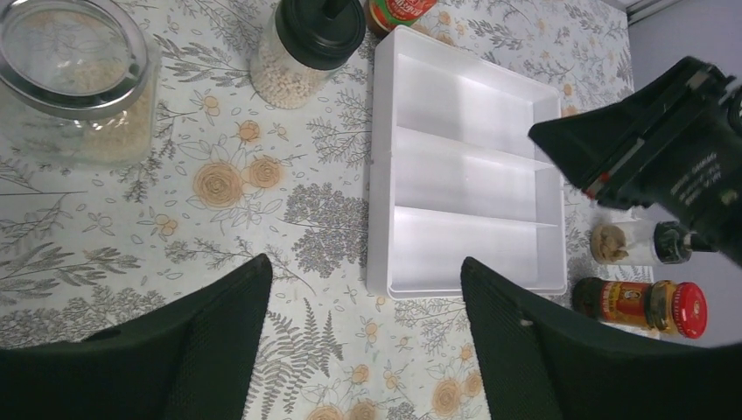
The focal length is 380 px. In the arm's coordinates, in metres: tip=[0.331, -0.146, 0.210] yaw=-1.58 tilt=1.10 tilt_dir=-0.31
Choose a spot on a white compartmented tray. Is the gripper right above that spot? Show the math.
White compartmented tray: pixel (467, 200)
Spot straight below the gripper: (248, 264)
Offset right in the image ≈ 0.254 m
Offset up in the image ≈ 0.078 m
Image right, in the arm's axes = (cos(yaw), sin(yaw)) = (cos(-1.58), sin(-1.58)) = (-0.009, -1.000)
Image up, in the arm's axes = (-sin(yaw), cos(yaw)) = (1.000, -0.009)
Move = offset right × image right + offset up × image up = 0.254 × (-0.009, -1.000) + 0.078 × (1.000, -0.009) = (0.076, -0.255) m
Goal = tip + move = (0.331, -0.146) + (0.076, -0.255) = (0.407, -0.401) m
Distance to move = √(0.076² + (-0.255)²) = 0.266 m
Lined up (within 0.02 m)? 0.266 ≥ 0.02, so no
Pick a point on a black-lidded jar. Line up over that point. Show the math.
Black-lidded jar: pixel (315, 30)
Spot straight below the gripper: (248, 264)
Offset right in the image ≈ 0.011 m
Offset up in the image ≈ 0.157 m
Image right, in the arm's axes = (cos(yaw), sin(yaw)) = (cos(-1.58), sin(-1.58)) = (-0.009, -1.000)
Image up, in the arm's axes = (-sin(yaw), cos(yaw)) = (1.000, -0.009)
Move = offset right × image right + offset up × image up = 0.011 × (-0.009, -1.000) + 0.157 × (1.000, -0.009) = (0.157, -0.012) m
Goal = tip + move = (0.331, -0.146) + (0.157, -0.012) = (0.488, -0.158) m
Distance to move = √(0.157² + (-0.012)²) = 0.157 m
Lined up before moving (within 0.02 m)? 0.157 ≥ 0.02, so no
